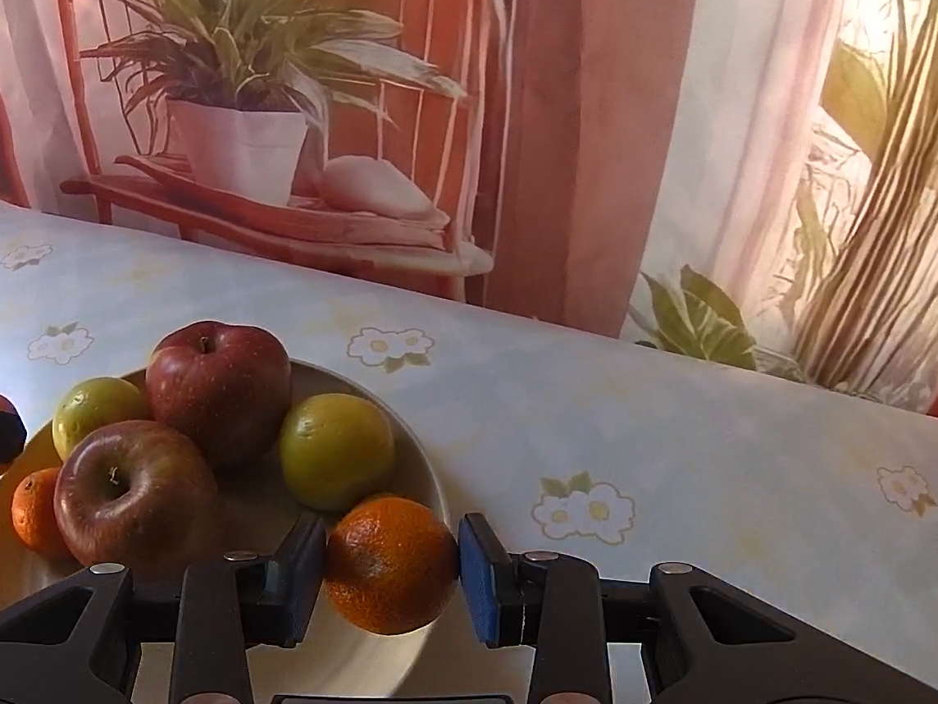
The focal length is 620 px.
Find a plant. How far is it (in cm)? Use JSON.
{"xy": [235, 36], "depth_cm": 39.8}
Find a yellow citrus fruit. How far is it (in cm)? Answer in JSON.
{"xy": [335, 440], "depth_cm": 22.8}
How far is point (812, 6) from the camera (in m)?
0.245
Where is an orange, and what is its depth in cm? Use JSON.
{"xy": [389, 558], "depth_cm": 13.3}
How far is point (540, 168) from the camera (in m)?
0.399
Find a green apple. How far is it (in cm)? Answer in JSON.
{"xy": [98, 402], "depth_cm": 23.7}
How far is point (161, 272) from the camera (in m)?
0.392
